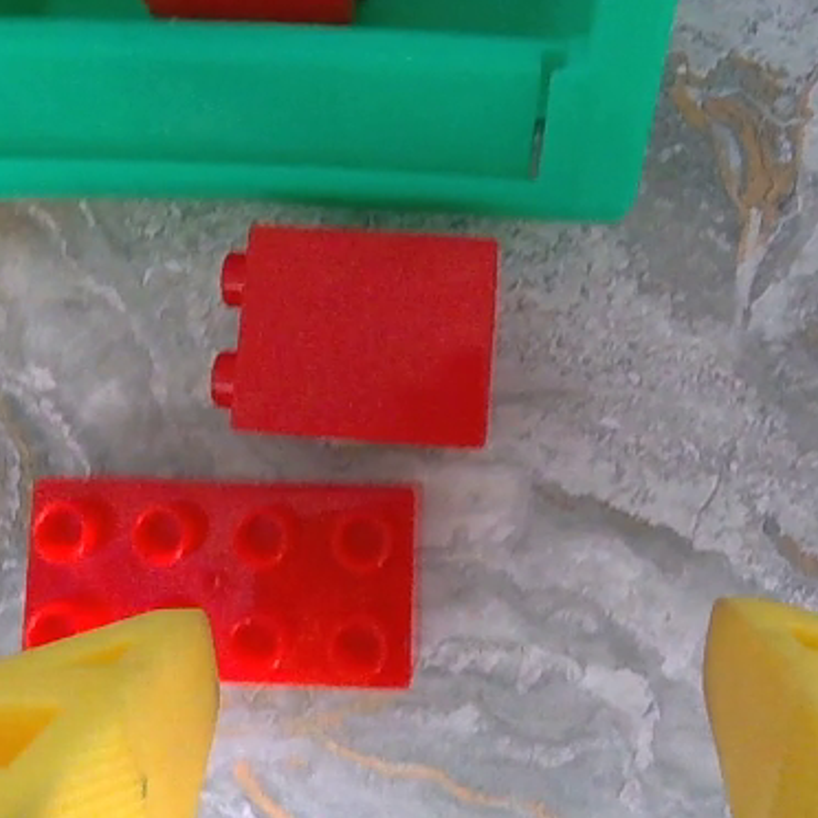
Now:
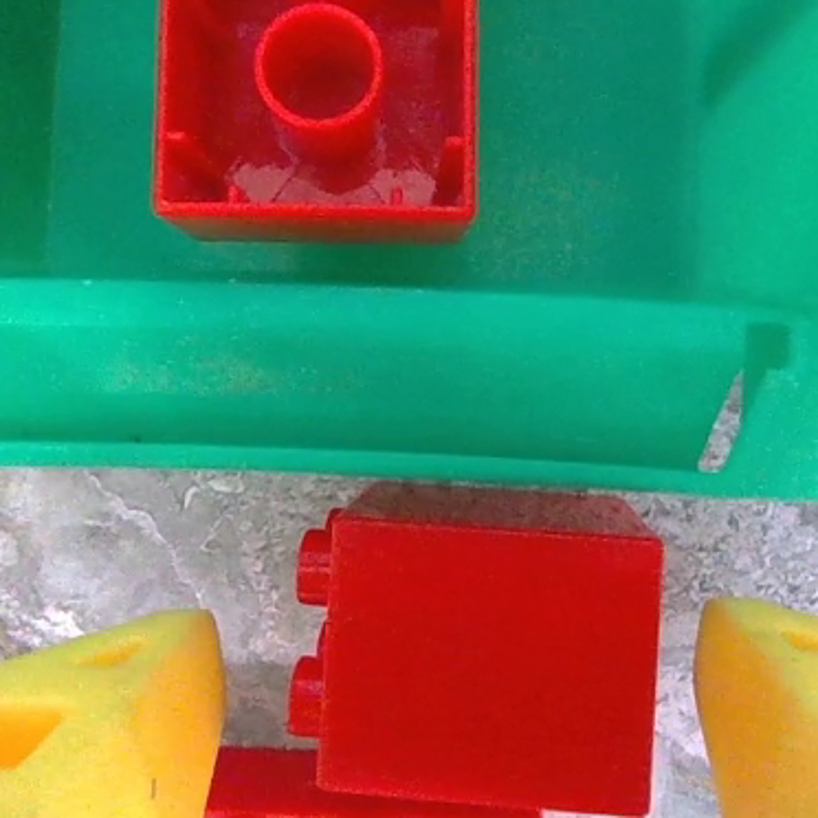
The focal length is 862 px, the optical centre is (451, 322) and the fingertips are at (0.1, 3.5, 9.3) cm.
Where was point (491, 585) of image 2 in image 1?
[367, 274]
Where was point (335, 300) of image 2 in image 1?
[252, 38]
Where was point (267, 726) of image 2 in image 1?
[204, 460]
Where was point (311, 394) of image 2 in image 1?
[236, 119]
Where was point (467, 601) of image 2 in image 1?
[348, 286]
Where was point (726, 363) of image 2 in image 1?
[530, 82]
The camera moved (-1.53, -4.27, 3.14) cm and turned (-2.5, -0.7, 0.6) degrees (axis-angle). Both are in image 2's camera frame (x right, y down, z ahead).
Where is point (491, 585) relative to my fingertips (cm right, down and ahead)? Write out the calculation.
Same point in image 1: (367, 274)
Lens distortion: small
With the camera's turn undone = (367, 274) rotated by (2.5, 0.7, -0.6) degrees = (377, 237)
Shift in y = 237 - 585 = -348 px
Pixels from centre = 237 - 322 = -85 px
Depth = (focal length · move down - pixels from centre · move ahead) / shift = (862 · (-4.27) - (-85) · 3.14) / (-348) = (-3680.74 - (-266.9)) / (-348) = -3413.84 / (-348) = 9.8 cm
Right of the camera = (x - centre x) · depth / focal length = (491 - 451) · 9.8 / 862 = 0.5 cm
Down from the camera = (y - centre y) · depth / focal length = (585 - 322) · 9.8 / 862 = 3.0 cm
Offset = (right, down, depth) - fingertips = (0.5, 3.0, 9.8) - (0.1, 3.5, 9.3) = (0.4, -0.5, 0.5) cm
If I closed now, would that point be between the fingertips? maybe
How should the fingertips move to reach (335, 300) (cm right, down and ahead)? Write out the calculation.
Same point in image 1: (252, 38)
Lens distortion: small
With the camera's turn undone = (252, 38) rotated by (2.5, 0.7, -0.6) degrees = (257, -1)
Shift in y = -1 - 300 = -301 px
Pixels from centre = -1 - 322 = -323 px
Depth = (focal length · move down - pixels from centre · move ahead) / shift = (862 · (-4.27) - (-323) · 3.14) / (-301) = (-3680.74 - (-1014.22)) / (-301) = -2666.52 / (-301) = 8.9 cm
Right of the camera = (x - centre x) · depth / focal length = (335 - 451) · 8.9 / 862 = -1.2 cm
Down from the camera = (y - centre y) · depth / focal length = (300 - 322) · 8.9 / 862 = -0.2 cm
Offset = (right, down, depth) - fingertips = (-1.2, -0.2, 8.9) - (0.1, 3.5, 9.3) = (-1.3, -3.7, -0.4) cm
If I closed now, would that point be between the fingertips? no
